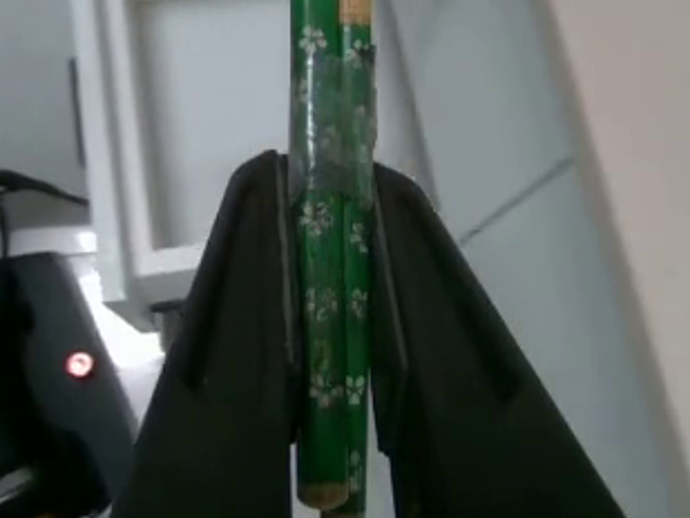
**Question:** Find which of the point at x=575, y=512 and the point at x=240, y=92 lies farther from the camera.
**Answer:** the point at x=240, y=92

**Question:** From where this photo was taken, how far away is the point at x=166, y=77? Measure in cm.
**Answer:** ~70.5 centimetres

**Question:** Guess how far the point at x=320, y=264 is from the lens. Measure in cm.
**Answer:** ~10.7 centimetres

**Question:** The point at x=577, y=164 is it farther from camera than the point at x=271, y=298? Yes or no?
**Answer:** yes

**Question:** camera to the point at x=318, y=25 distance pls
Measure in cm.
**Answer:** ~11.1 centimetres

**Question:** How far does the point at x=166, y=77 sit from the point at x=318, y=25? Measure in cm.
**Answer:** ~63.6 centimetres

